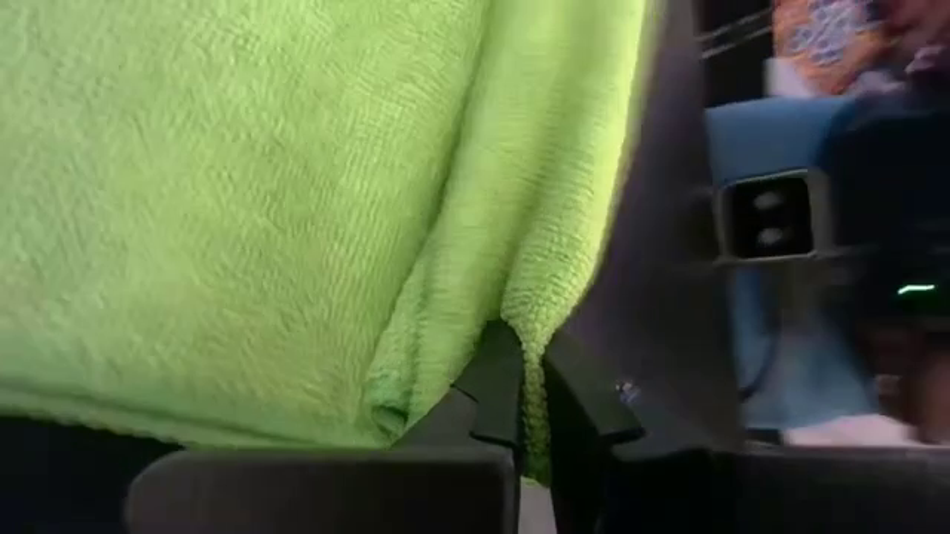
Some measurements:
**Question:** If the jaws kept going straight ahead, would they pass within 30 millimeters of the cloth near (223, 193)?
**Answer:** no

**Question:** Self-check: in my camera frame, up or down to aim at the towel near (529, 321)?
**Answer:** up

